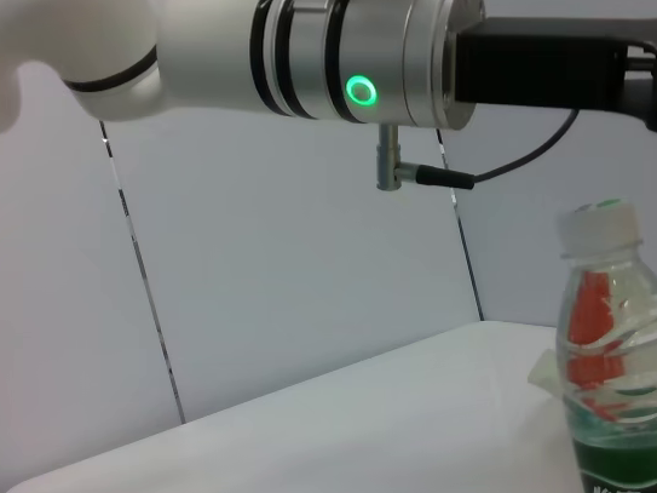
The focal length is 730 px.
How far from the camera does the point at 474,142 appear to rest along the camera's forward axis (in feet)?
2.936

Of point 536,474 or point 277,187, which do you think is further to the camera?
point 277,187

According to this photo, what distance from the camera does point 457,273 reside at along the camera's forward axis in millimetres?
972

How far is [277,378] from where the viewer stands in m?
0.893

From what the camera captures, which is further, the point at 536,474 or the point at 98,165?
the point at 98,165

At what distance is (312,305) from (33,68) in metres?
0.413

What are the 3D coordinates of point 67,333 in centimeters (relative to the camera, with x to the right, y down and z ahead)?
(-28.8, 9.6, 81.7)

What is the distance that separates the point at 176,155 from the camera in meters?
0.855

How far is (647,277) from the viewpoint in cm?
29.9

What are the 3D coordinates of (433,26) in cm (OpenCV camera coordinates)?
(4.8, -10.0, 33.5)

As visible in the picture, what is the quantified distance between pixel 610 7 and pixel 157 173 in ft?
1.651

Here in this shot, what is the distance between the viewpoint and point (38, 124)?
807 millimetres

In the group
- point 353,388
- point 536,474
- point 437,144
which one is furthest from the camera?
point 437,144

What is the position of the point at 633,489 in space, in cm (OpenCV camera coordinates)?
(12.2, 9.7, 29.3)

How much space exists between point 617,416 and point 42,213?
67.7 cm

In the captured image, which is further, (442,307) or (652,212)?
(442,307)

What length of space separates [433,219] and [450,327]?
145 mm

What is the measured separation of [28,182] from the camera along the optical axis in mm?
804

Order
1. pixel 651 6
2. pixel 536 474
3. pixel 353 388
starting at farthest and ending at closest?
pixel 353 388
pixel 651 6
pixel 536 474

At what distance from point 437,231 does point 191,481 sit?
0.472 metres

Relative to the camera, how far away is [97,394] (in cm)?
82.6

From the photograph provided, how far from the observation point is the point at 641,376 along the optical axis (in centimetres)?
28.9

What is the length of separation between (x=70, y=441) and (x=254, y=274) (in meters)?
0.274
